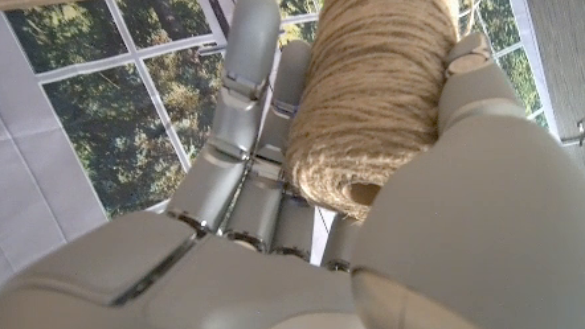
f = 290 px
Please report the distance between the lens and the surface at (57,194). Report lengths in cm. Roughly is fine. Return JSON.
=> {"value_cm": 42}
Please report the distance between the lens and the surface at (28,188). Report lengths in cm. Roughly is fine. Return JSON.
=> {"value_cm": 41}
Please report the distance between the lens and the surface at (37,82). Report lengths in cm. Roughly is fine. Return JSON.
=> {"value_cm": 43}
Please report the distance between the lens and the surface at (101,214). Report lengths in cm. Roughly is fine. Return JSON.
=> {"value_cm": 43}
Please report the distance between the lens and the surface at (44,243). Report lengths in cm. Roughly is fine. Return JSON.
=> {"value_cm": 41}
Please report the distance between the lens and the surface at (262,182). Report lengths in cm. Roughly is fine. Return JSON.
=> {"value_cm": 11}
